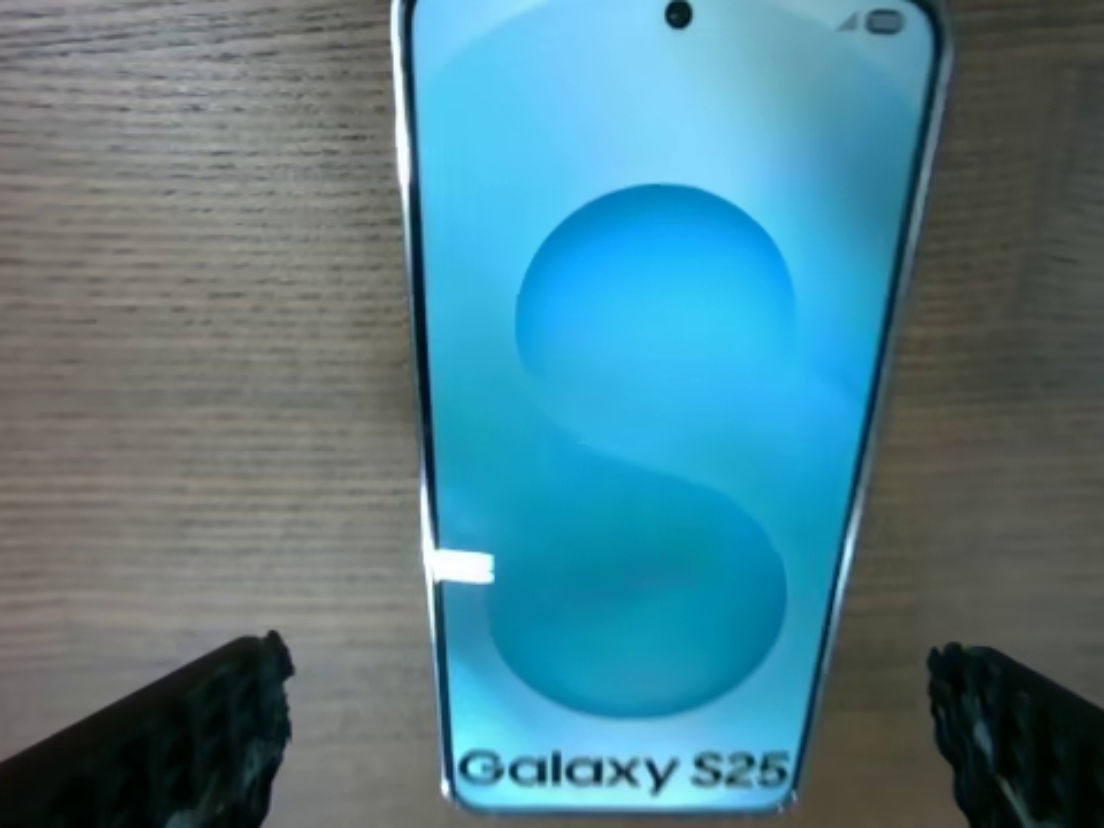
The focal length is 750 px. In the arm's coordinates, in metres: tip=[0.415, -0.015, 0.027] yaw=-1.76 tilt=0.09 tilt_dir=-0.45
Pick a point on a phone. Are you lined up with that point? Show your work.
Phone: pixel (606, 677)
Spot straight below the gripper: (615, 557)
Gap right in the image ≈ -0.001 m
Gap up in the image ≈ -0.025 m
Image right, in the arm's axes = (cos(yaw), sin(yaw)) = (cos(-1.76), sin(-1.76)) = (-0.188, -0.982)
Image up, in the arm's axes = (-sin(yaw), cos(yaw)) = (0.982, -0.188)
Move = gap right * image right + gap up * image up = -0.001 * (-0.188, -0.982) + (-0.025) * (0.982, -0.188) = (-0.024, 0.006) m
Goal = tip + move = (0.415, -0.015) + (-0.024, 0.006) = (0.391, -0.009) m
Length of the move = sqrt((-0.024)^2 + 0.006^2) = 0.025 m
Lined up (within 0.02 m)? 0.025 >= 0.02, so no
